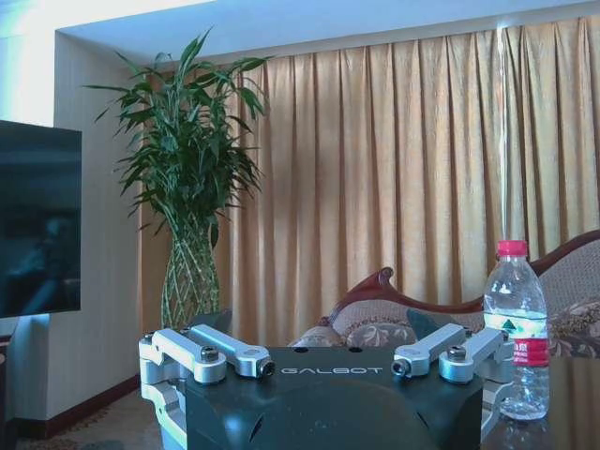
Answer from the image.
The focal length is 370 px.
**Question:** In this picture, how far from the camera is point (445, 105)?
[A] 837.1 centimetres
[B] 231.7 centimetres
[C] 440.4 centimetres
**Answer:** B

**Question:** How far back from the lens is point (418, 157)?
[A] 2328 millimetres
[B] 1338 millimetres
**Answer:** A

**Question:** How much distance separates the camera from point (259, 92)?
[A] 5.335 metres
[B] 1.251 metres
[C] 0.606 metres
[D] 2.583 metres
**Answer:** D

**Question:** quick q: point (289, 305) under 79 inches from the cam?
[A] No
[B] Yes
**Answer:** A

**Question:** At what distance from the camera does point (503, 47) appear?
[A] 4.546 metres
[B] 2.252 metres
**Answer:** B

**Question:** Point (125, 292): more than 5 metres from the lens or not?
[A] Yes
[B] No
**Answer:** B

